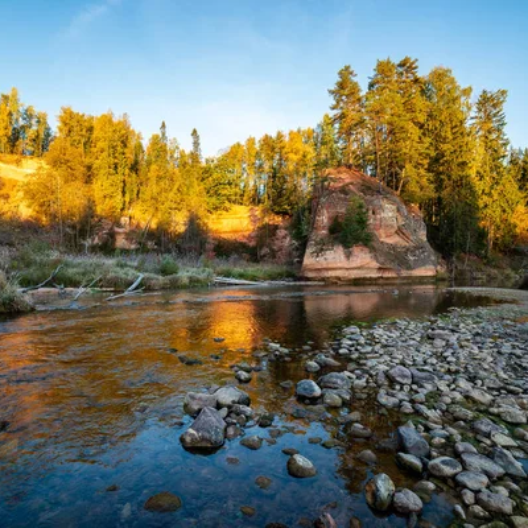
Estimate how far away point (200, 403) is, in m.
3.602
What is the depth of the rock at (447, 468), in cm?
240.0
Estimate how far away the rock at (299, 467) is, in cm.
249.0
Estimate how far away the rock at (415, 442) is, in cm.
271.1
